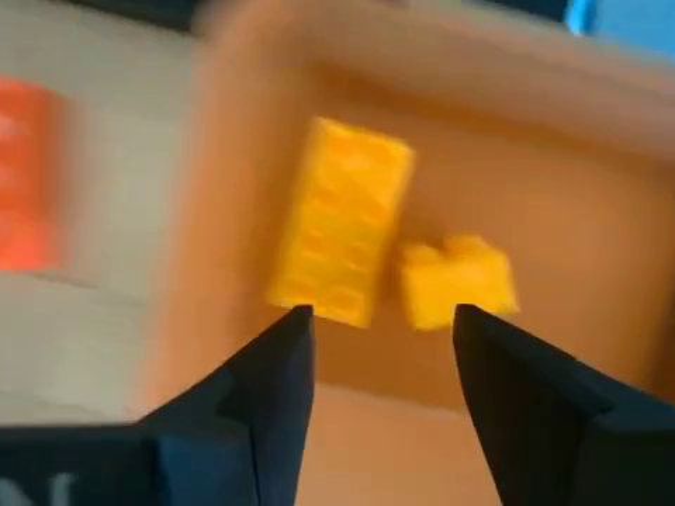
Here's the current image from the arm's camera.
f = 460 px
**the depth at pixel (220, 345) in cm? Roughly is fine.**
It's 19 centimetres away.

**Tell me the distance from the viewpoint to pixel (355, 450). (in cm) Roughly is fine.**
Depth: 20 centimetres.

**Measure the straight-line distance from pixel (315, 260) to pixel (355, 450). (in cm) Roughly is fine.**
My estimate is 9 centimetres.

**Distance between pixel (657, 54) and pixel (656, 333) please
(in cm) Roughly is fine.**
Best guess: 12 centimetres.

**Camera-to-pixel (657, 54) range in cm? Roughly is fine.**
I'd say 18 centimetres.

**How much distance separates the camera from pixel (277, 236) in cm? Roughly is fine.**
Estimated at 19 centimetres.

